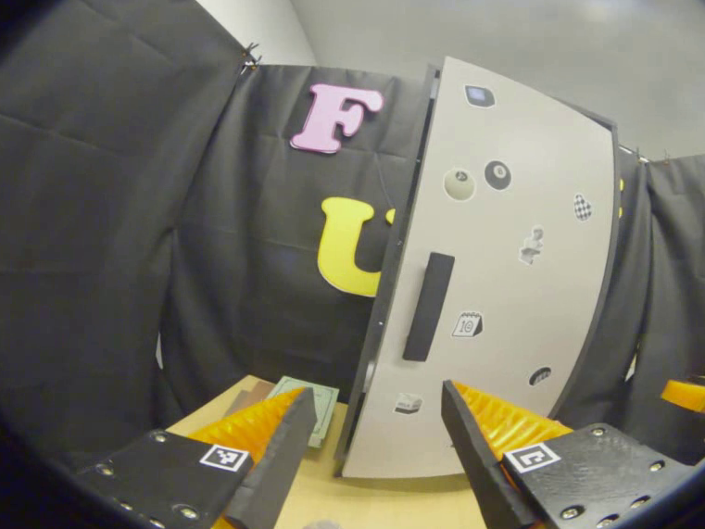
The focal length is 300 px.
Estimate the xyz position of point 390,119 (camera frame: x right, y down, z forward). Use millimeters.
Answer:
(135, -616, 983)

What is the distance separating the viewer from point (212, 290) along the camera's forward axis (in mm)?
974

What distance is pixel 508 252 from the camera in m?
0.422

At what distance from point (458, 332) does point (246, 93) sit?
122.3 centimetres

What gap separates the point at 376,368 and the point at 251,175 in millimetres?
867

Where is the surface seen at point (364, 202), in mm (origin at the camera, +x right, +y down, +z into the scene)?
(39, -234, 962)

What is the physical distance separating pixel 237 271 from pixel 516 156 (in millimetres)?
916

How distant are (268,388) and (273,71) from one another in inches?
54.06

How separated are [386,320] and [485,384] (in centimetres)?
22.7

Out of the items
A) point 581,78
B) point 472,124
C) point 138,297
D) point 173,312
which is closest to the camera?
point 472,124

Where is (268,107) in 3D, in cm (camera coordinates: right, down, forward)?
(-34.7, -68.6, 96.8)

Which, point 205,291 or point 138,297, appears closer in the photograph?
point 138,297

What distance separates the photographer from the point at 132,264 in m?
0.773

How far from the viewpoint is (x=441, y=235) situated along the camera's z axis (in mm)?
426

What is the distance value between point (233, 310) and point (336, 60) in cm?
273.7

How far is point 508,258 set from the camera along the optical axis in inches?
16.65

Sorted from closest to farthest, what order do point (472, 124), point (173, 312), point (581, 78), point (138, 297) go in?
point (472, 124) → point (138, 297) → point (173, 312) → point (581, 78)

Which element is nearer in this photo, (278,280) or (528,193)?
(528,193)

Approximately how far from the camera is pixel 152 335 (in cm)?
86.4

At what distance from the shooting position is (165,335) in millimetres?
962

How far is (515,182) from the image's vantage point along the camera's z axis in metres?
0.414

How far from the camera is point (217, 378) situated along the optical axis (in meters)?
0.987

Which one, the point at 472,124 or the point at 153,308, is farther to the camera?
the point at 153,308
